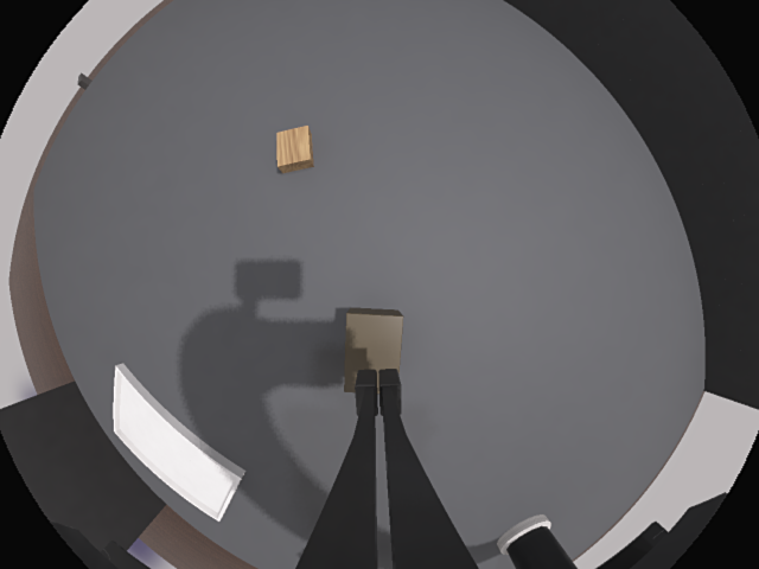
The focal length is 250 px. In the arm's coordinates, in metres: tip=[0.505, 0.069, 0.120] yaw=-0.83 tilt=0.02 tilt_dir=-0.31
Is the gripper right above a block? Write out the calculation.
Block: pixel (371, 343)
Spot straight below the gripper: (376, 357)
Gap right in the image ≈ -0.002 m
Gap up in the image ≈ 0.010 m
Image right, in the arm's axes = (cos(yaw), sin(yaw)) = (cos(-0.83), sin(-0.83)) = (0.675, -0.738)
Image up, in the arm's axes = (-sin(yaw), cos(yaw)) = (0.738, 0.675)
Move = gap right × image right + gap up × image up = -0.002 × (0.675, -0.738) + 0.010 × (0.738, 0.675) = (0.006, 0.008) m
Target = tip + move = (0.505, 0.069) + (0.006, 0.008) = (0.511, 0.077) m
Distance to move = √(0.006² + 0.008²) = 0.010 m
Lined up (within 0.02 m)? 0.010 < 0.02, so yes
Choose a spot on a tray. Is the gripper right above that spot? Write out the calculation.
Tray: pixel (172, 448)
Spot straight below the gripper: (376, 357)
Gap right in the image ≈ -0.256 m
Gap up in the image ≈ -0.145 m
Image right, in the arm's axes = (cos(yaw), sin(yaw)) = (cos(-0.83), sin(-0.83)) = (0.675, -0.738)
Image up, in the arm's axes = (-sin(yaw), cos(yaw)) = (0.738, 0.675)
Move = gap right × image right + gap up × image up = -0.256 × (0.675, -0.738) + (-0.145) × (0.738, 0.675) = (-0.280, 0.091) m
Target = tip + move = (0.505, 0.069) + (-0.280, 0.091) = (0.225, 0.160) m
Distance to move = √((-0.280)² + 0.091²) = 0.294 m
Lined up (within 0.02 m)? 0.294 ≥ 0.02, so no
